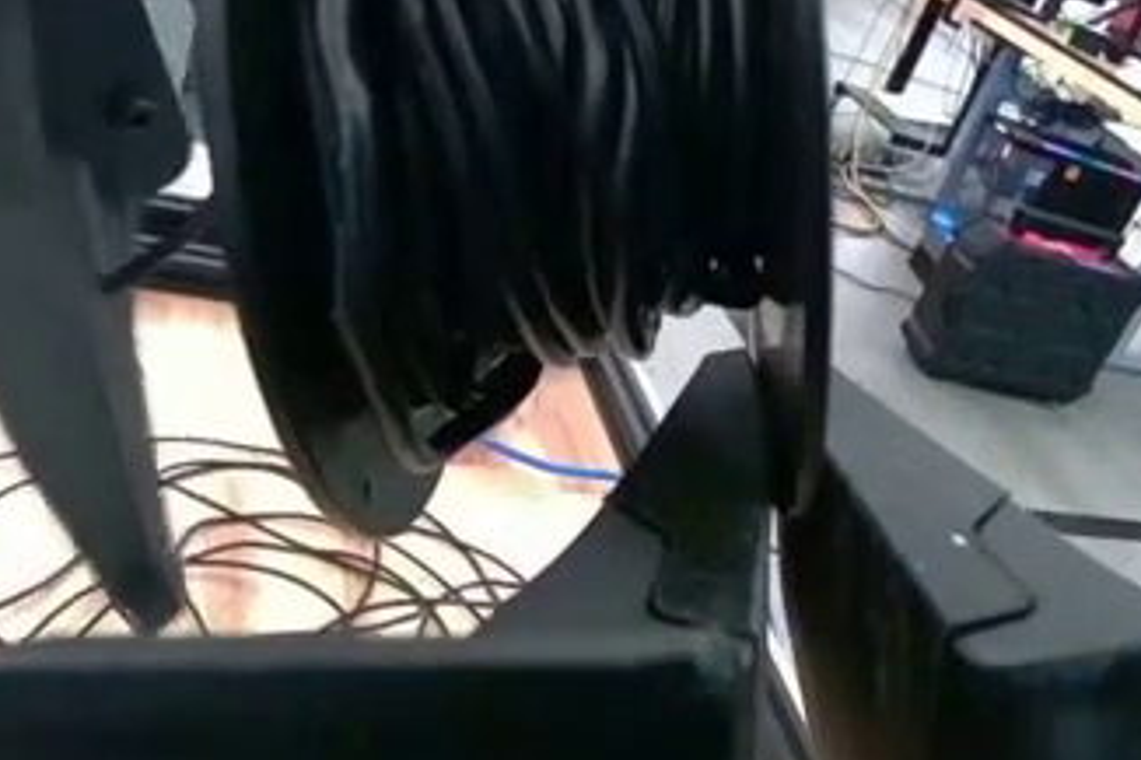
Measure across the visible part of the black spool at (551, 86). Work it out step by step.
Actual span: about 4.8 cm
Edges: (205, 105), (820, 72)
Span in the image = sqrt((820 - 205)^2 + (105 - 72)^2) = 616 px
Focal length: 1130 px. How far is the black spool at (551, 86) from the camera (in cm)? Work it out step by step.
Depth = focal length * actual span / span in the image = 1130 * 4.8 / 616 = 8.8 cm
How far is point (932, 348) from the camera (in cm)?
272.5
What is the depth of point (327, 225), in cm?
9.4
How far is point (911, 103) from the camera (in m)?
3.953
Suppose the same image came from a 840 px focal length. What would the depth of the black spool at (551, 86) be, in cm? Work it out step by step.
Depth = focal length * actual span / span in the image = 840 * 4.8 / 616 = 6.5 cm
